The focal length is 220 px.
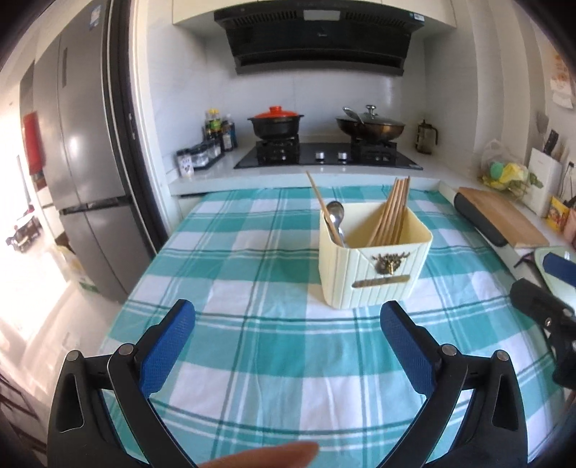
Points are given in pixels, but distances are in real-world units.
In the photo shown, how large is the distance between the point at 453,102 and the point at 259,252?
3.638 ft

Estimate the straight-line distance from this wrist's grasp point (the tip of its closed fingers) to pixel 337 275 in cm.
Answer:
18.6

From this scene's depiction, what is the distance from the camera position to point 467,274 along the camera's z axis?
35.3 cm

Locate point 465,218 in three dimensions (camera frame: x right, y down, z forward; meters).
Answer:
(0.549, -0.060, 0.519)

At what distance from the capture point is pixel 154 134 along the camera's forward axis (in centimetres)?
62.9

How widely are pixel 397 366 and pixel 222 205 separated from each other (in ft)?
2.06

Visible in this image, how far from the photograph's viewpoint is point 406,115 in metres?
1.00

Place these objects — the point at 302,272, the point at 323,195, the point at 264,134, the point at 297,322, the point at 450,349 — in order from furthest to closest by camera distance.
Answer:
the point at 264,134 → the point at 323,195 → the point at 302,272 → the point at 297,322 → the point at 450,349

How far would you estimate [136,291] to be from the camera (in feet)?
1.26

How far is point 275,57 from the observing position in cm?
83.8

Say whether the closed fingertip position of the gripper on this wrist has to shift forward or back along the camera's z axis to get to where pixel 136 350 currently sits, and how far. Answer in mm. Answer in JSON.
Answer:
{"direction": "back", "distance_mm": 66}

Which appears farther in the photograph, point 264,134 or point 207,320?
point 264,134

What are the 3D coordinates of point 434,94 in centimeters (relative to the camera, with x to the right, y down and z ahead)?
(80.2, -77.8, 81.5)

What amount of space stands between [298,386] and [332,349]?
0.07m

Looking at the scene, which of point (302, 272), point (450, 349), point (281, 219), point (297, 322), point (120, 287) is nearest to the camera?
point (450, 349)

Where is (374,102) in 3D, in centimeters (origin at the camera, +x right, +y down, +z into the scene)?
(48.8, -75.4, 100.2)

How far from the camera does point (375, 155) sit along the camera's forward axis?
2.792 ft

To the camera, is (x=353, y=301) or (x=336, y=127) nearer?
(x=353, y=301)

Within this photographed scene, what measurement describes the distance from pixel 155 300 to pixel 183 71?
97.0 cm

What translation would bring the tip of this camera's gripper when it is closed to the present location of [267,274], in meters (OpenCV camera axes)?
(-0.036, 0.034, 0.286)

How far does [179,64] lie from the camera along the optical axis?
26.49 inches

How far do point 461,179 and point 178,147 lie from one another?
118.0 cm

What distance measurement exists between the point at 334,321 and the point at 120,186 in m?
0.90

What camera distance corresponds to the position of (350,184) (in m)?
0.71

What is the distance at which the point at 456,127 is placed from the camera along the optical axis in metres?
0.71

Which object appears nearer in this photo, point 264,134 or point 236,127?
point 264,134

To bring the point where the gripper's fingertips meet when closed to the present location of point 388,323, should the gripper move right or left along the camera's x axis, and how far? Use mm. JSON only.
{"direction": "right", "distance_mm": 52}
